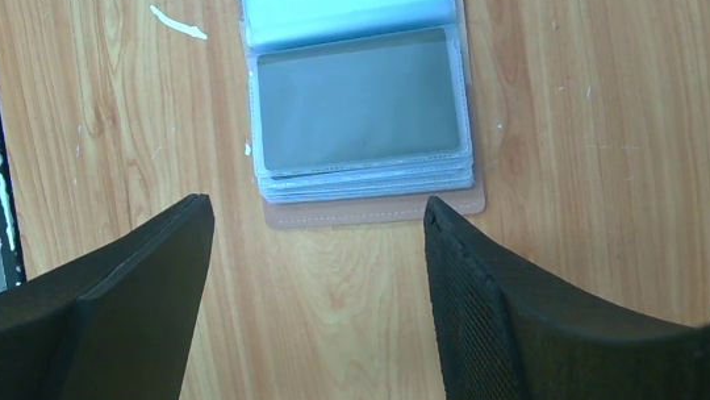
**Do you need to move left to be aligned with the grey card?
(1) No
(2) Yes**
(1) No

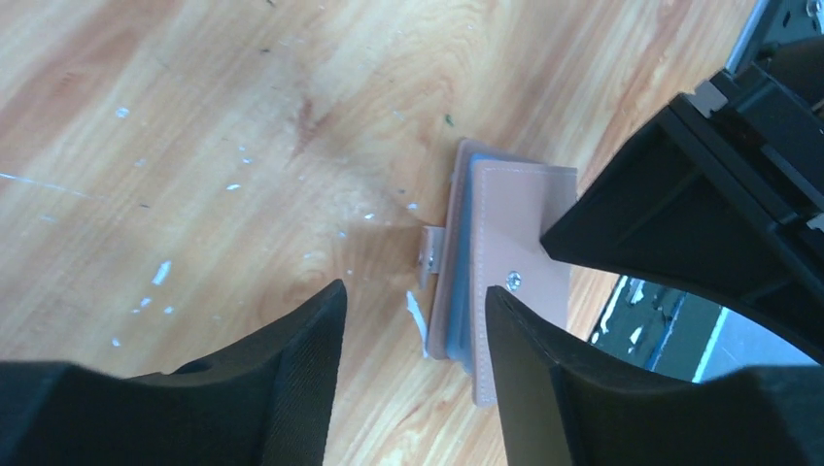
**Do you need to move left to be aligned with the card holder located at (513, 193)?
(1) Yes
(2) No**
(2) No

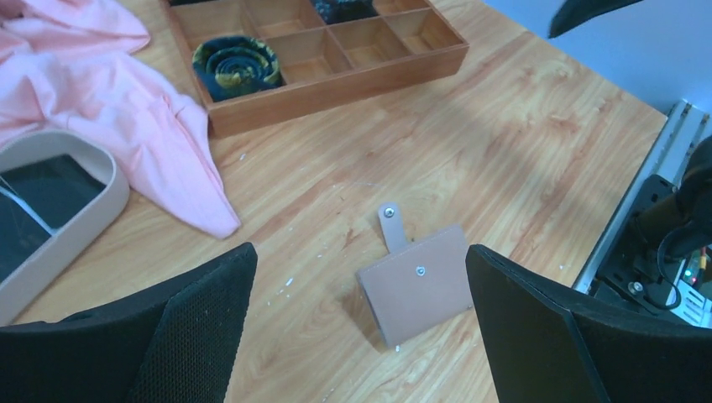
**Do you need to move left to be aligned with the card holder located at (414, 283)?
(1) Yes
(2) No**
(2) No

